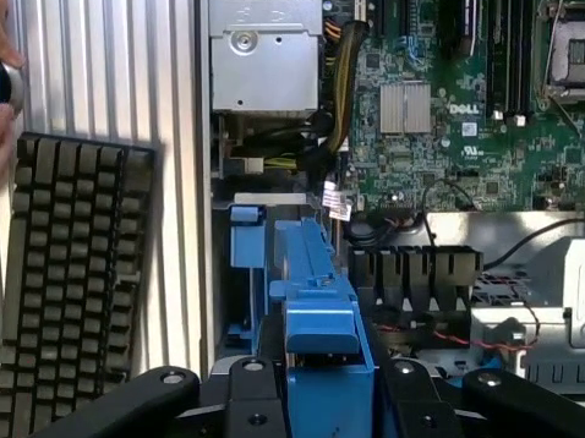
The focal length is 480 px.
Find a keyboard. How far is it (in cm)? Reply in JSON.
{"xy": [81, 196], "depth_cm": 43.1}
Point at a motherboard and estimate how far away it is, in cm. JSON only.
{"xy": [514, 78], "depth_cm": 41.6}
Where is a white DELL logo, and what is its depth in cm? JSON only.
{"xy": [457, 109], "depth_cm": 43.2}
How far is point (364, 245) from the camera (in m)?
0.429
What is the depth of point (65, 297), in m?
0.441
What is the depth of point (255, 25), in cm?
28.1
